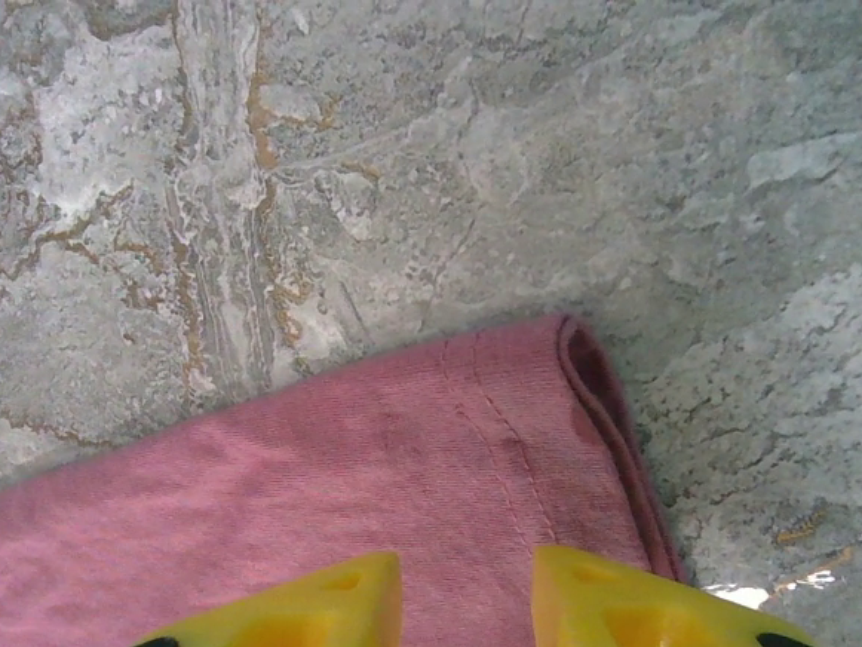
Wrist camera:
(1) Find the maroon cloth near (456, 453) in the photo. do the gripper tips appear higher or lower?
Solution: lower
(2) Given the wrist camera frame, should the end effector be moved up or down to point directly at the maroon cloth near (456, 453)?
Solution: up
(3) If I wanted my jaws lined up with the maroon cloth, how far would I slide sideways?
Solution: 0.2 cm to the left
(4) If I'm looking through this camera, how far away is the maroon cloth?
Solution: 10.6 cm
